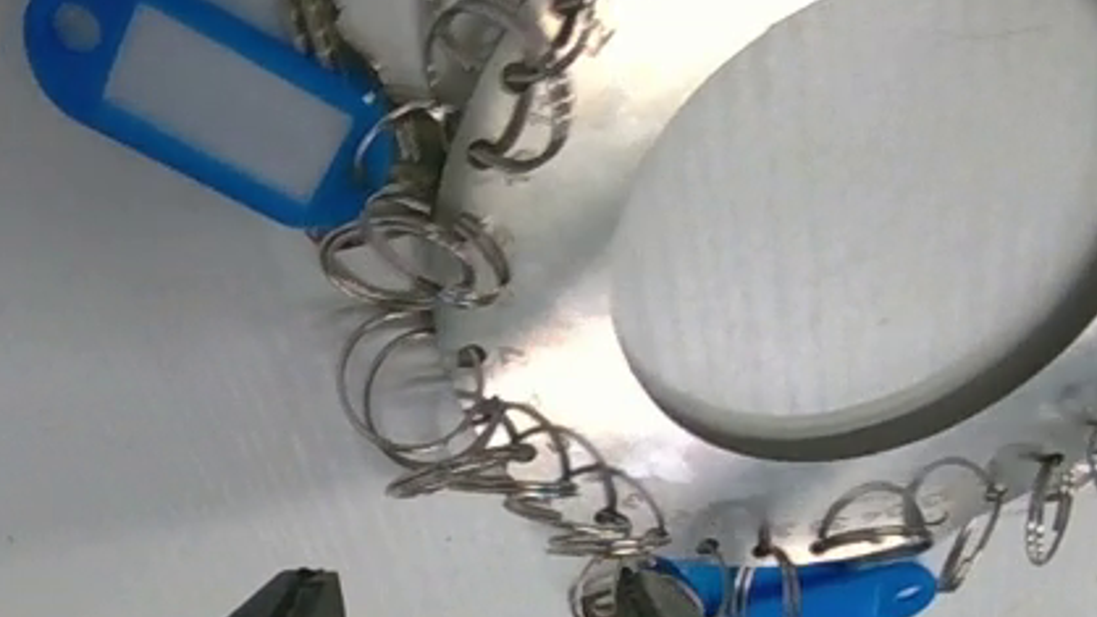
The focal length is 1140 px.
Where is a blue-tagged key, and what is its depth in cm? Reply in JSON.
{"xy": [182, 80], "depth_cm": 14.6}
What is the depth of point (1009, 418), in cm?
20.7
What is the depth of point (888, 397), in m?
0.200
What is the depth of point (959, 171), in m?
0.171
